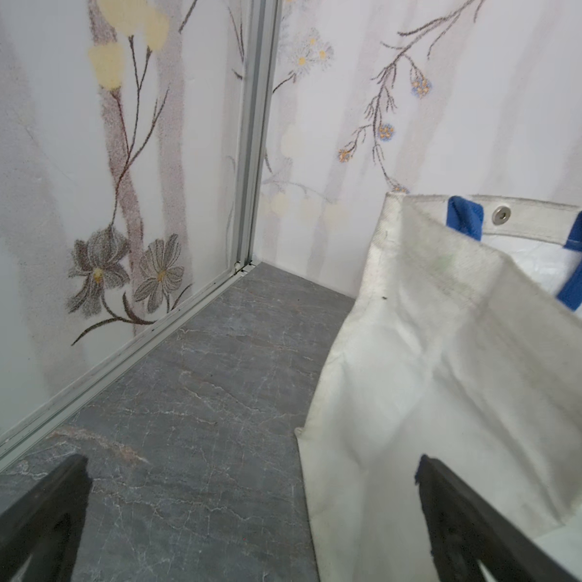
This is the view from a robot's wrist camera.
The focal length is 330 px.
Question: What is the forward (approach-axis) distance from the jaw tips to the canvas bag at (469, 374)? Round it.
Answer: 6 cm.

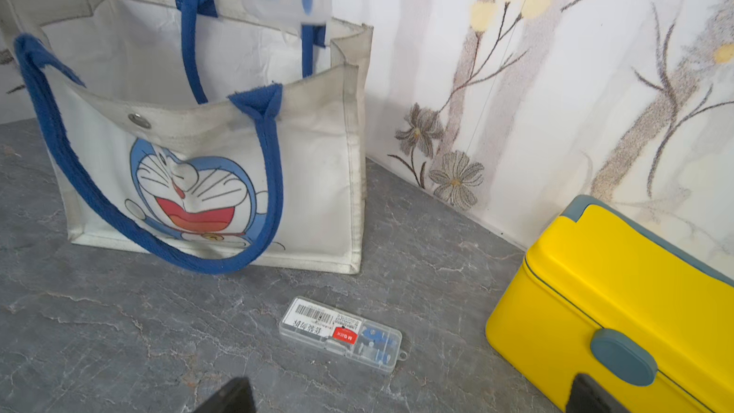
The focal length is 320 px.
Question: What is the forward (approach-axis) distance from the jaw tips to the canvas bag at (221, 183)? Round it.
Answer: 19 cm.

